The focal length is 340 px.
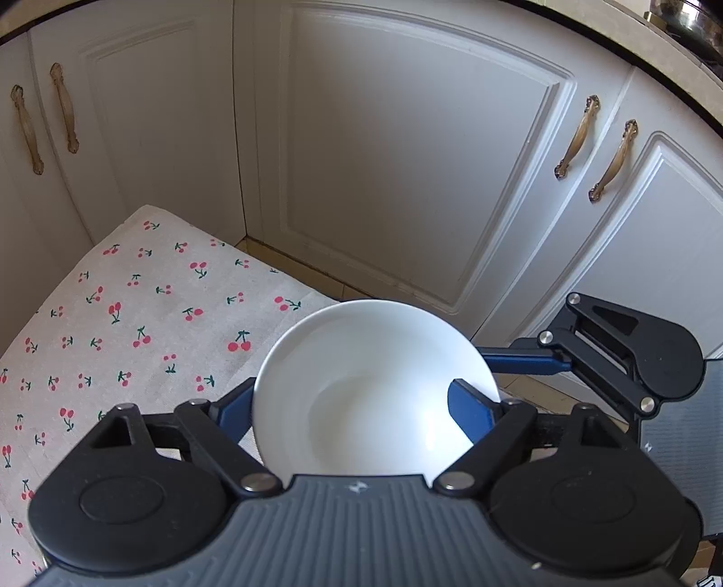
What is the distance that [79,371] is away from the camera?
0.167 m

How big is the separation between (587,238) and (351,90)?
438 millimetres

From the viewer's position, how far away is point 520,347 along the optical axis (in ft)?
0.497

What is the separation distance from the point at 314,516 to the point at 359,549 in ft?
0.037

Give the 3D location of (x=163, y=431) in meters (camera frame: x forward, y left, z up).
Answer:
(0.082, 0.057, -0.038)

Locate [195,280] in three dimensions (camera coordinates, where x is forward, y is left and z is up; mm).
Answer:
(224, 117, 17)

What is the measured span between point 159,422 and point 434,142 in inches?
20.05

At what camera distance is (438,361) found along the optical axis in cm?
15.7

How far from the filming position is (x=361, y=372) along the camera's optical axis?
16.2 cm

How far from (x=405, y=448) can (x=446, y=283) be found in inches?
21.54

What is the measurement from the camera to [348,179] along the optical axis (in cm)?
59.7

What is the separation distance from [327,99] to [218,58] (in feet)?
0.759

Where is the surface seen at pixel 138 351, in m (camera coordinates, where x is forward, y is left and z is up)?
(0.186, 0.144, -0.032)

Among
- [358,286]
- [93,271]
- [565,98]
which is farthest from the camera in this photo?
[358,286]

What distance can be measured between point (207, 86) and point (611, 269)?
77.0 cm

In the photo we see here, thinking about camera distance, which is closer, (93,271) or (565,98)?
(93,271)

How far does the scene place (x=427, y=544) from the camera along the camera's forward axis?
1.76 inches

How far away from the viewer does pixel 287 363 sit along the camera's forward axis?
14.3cm

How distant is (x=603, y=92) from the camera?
277mm

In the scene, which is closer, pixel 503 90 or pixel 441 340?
pixel 441 340

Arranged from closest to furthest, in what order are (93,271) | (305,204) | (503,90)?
(93,271), (503,90), (305,204)

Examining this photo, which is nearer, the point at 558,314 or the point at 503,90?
the point at 558,314

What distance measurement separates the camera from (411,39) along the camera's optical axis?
35.8 cm
